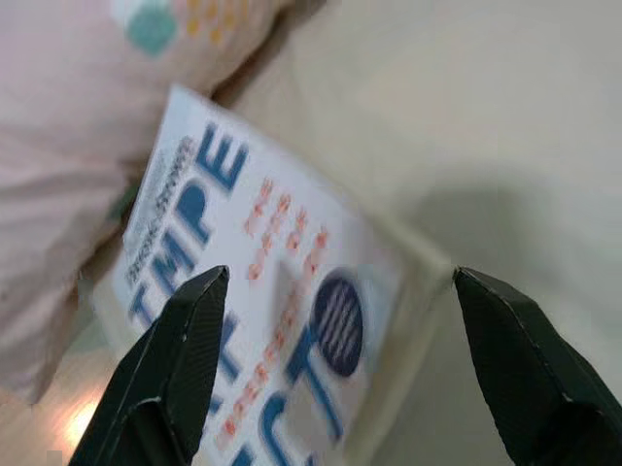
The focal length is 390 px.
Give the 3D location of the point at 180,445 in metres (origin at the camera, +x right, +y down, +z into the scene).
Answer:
(-0.024, 0.040, 0.073)

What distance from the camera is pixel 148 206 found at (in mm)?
270

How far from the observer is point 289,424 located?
145mm

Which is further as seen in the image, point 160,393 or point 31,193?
point 31,193

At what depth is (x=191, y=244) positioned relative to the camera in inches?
8.78

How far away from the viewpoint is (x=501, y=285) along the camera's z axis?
95 mm

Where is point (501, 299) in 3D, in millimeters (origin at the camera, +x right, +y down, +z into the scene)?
(42, 15, 86)

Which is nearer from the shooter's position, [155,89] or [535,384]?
[535,384]

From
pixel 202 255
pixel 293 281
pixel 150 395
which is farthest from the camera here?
pixel 202 255

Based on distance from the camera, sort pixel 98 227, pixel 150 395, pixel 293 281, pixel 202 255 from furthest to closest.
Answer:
1. pixel 98 227
2. pixel 202 255
3. pixel 293 281
4. pixel 150 395

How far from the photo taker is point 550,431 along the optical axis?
0.071 m

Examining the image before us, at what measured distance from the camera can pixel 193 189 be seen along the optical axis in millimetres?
227

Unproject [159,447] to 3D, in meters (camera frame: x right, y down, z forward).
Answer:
(-0.026, 0.038, 0.068)

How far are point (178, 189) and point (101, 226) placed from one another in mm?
104

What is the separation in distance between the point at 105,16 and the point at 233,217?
0.472ft

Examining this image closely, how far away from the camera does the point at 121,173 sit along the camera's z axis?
28.6 centimetres

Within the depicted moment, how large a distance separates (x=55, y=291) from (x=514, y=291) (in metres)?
0.325

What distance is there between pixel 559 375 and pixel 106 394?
80 mm

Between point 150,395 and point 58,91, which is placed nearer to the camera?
point 150,395

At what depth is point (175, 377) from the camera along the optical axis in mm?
70

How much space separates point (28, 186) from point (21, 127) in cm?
3.9

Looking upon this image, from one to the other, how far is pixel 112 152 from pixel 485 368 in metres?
0.269

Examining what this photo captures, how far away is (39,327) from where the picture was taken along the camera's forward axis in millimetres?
304
